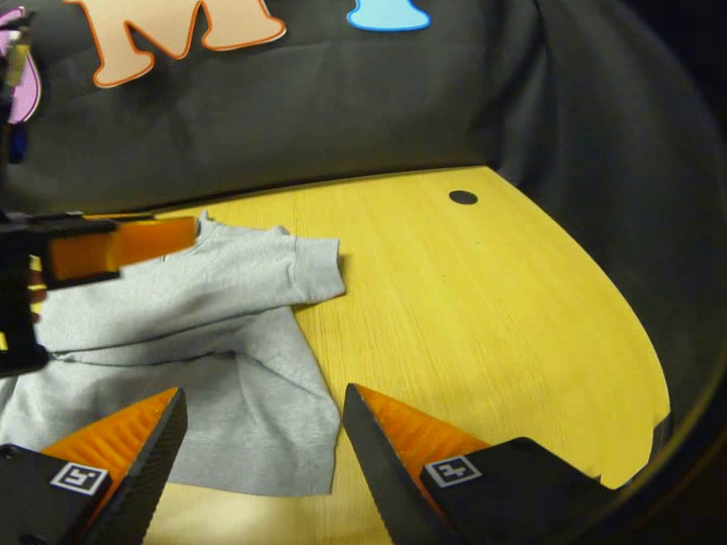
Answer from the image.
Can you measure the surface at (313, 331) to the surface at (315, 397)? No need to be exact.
The 3D distance between the surface at (313, 331) and the surface at (315, 397) comes to 10cm.

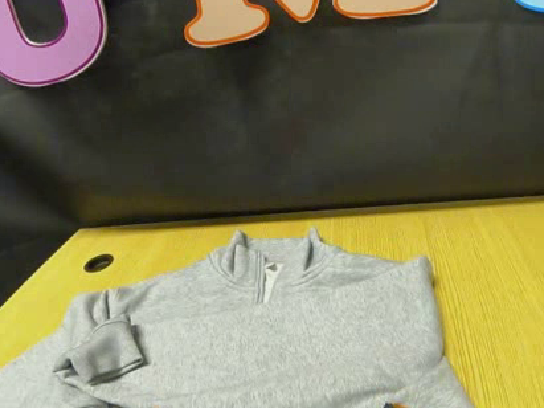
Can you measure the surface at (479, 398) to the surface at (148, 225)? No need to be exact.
The 3D distance between the surface at (479, 398) and the surface at (148, 225) comes to 64cm.

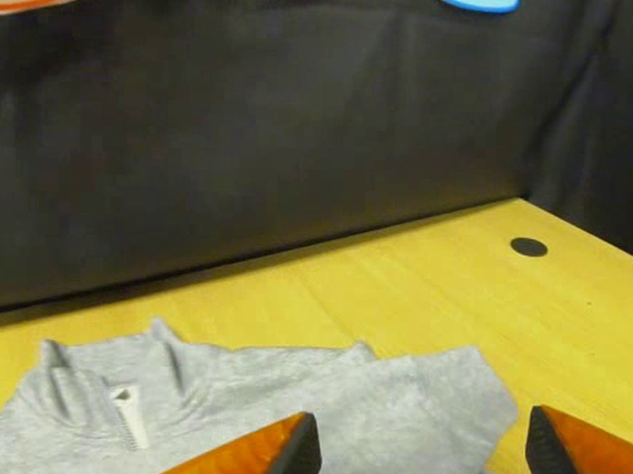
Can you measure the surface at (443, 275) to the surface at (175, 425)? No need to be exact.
The 3D distance between the surface at (443, 275) and the surface at (175, 425) comes to 31cm.

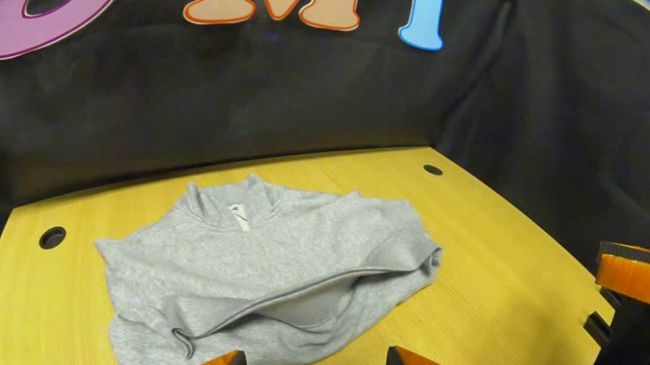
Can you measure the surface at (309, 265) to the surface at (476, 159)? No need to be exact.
The 3D distance between the surface at (309, 265) and the surface at (476, 159) comes to 71cm.

